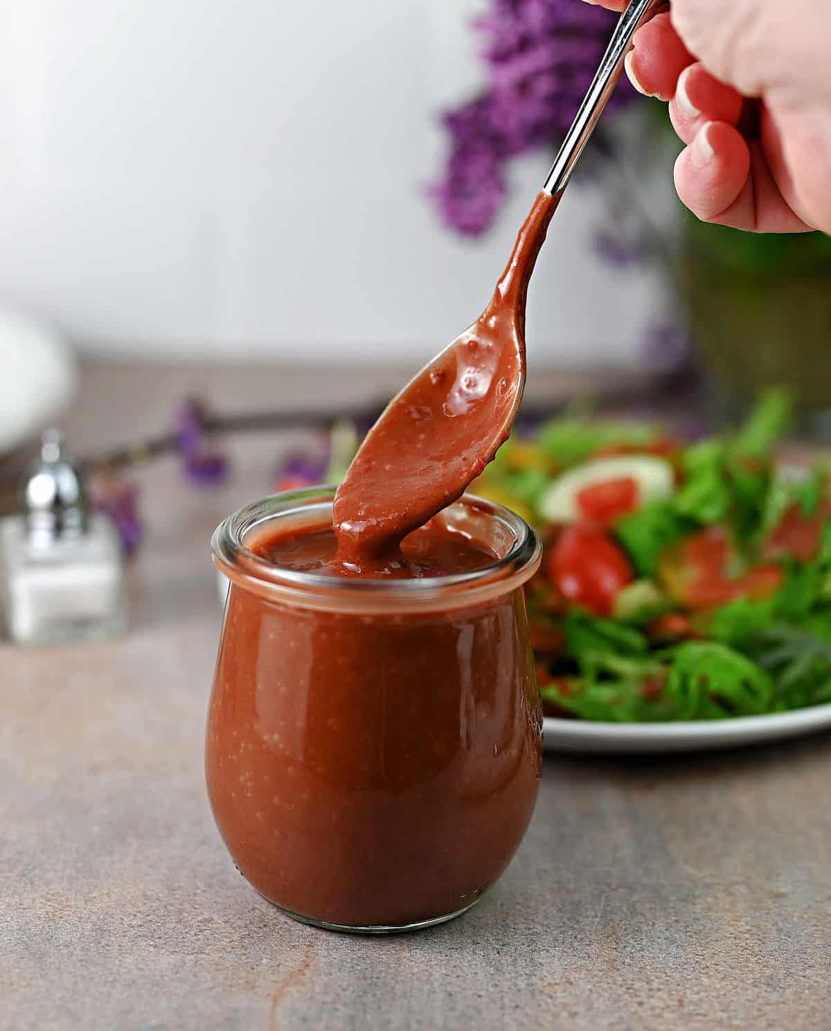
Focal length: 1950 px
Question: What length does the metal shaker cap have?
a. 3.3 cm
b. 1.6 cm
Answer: a

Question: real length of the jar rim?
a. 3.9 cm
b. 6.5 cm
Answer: b

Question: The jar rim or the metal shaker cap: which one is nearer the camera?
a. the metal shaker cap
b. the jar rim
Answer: b

